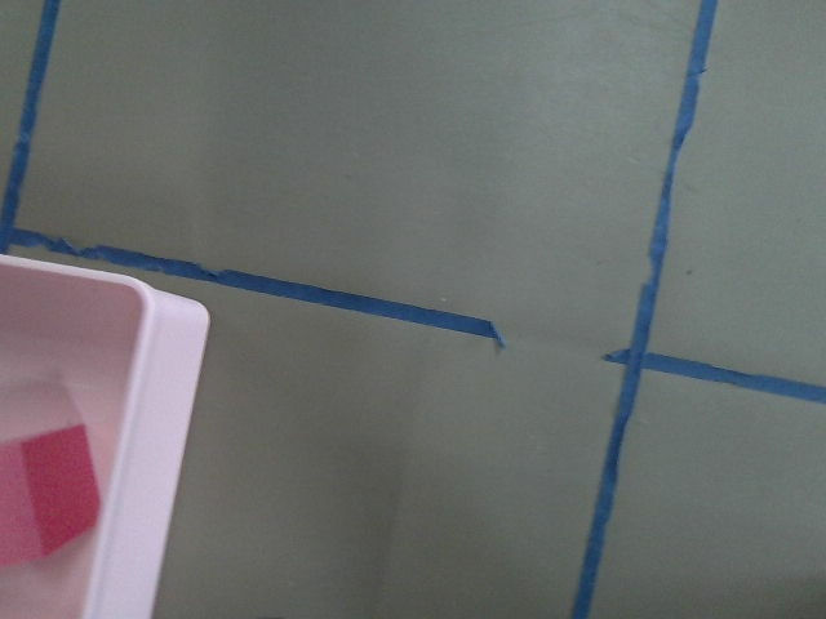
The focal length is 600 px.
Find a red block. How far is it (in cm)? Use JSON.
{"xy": [49, 499], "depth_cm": 31.6}
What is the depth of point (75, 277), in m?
0.269
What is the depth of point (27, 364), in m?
0.367
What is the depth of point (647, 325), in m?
0.365
